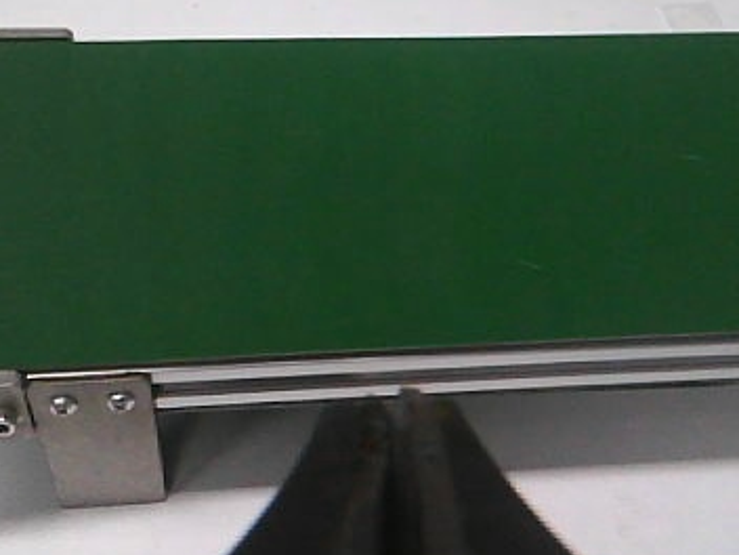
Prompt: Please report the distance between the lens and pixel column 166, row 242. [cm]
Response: about 32.2 cm

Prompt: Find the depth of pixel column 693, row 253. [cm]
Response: about 33.2 cm

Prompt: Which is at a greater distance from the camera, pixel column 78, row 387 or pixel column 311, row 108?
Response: pixel column 311, row 108

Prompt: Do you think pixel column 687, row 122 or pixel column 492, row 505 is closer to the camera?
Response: pixel column 492, row 505

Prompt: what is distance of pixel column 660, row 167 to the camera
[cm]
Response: about 35.8 cm

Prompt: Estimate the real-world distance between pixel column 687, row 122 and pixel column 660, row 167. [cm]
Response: about 2.9 cm

